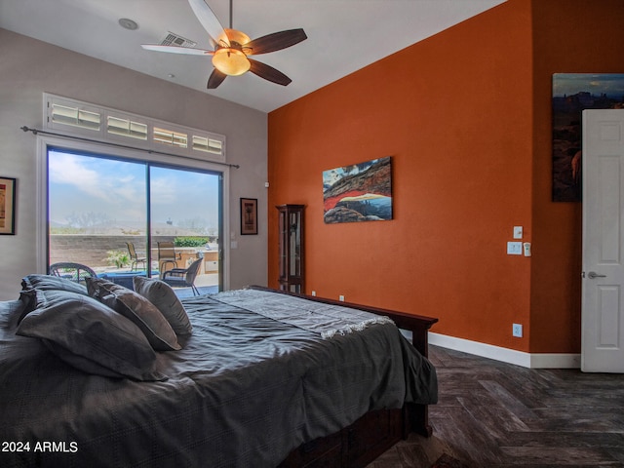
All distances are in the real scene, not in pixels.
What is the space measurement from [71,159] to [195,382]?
4.07m

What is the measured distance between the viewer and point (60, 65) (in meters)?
3.68

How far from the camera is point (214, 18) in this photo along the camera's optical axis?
2.25 metres

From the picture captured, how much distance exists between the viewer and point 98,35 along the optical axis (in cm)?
347

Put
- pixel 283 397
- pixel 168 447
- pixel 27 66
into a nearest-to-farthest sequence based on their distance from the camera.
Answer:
pixel 168 447 < pixel 283 397 < pixel 27 66

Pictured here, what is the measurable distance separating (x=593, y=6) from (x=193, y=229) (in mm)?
5343

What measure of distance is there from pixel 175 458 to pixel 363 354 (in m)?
0.95

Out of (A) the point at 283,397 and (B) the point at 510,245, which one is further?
(B) the point at 510,245

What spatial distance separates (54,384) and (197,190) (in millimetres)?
4301

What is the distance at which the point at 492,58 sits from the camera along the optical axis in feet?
10.3

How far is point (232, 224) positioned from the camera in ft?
17.1

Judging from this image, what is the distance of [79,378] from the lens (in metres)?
1.00

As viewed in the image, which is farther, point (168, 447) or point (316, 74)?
point (316, 74)

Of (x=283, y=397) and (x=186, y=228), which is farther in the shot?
(x=186, y=228)

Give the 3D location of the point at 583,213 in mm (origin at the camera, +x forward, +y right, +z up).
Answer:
(2850, 2519, 194)

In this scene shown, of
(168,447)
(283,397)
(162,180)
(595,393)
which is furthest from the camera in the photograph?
(162,180)

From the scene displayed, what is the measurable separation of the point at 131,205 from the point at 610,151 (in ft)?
18.1

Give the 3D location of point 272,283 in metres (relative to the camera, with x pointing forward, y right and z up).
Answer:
(5.66, -0.73, -0.91)

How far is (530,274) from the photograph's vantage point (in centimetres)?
293

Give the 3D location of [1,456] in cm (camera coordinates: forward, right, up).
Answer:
(77, -78, -56)

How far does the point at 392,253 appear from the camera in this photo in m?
3.94

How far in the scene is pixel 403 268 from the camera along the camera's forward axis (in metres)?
3.82

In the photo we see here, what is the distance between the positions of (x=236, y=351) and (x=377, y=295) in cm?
296
